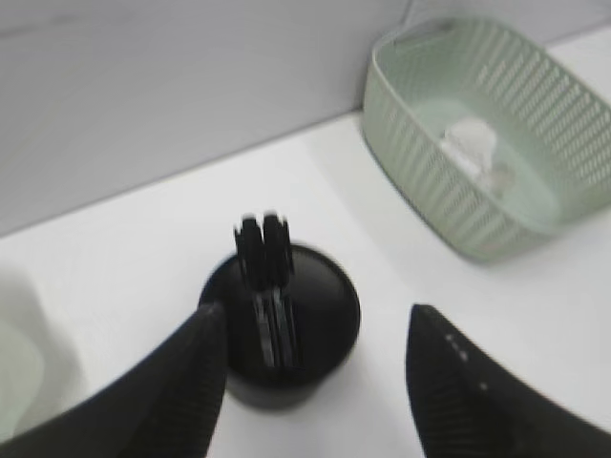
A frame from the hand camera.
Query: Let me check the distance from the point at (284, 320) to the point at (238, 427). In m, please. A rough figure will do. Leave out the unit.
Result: 0.10
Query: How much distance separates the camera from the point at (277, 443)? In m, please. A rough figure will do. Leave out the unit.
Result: 0.29
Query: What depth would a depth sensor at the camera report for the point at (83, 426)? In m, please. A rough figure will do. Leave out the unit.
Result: 0.07
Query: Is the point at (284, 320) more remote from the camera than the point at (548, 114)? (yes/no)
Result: no
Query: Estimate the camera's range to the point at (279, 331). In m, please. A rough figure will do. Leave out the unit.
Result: 0.24
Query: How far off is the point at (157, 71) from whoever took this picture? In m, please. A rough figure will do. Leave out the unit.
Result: 0.29
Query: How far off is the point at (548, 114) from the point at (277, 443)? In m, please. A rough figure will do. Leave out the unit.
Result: 0.34
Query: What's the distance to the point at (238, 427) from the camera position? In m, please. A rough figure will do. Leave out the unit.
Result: 0.29
